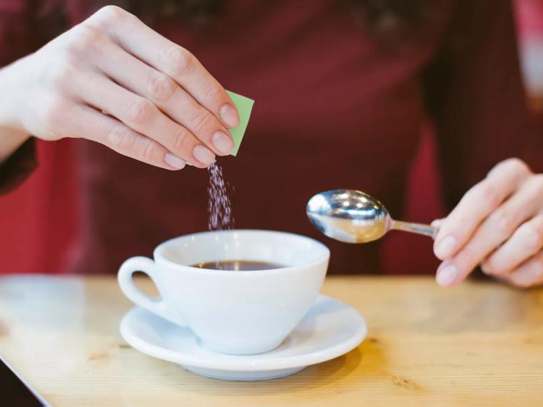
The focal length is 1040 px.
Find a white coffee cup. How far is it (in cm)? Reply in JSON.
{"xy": [232, 292], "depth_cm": 59.3}
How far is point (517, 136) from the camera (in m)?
0.96
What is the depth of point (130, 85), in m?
0.62
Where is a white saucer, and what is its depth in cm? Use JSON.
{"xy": [280, 362], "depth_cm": 58.2}
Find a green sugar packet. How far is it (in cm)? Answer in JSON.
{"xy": [244, 119], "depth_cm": 62.6}
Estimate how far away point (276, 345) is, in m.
0.64
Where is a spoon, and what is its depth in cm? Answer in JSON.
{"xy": [355, 217], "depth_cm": 67.6}
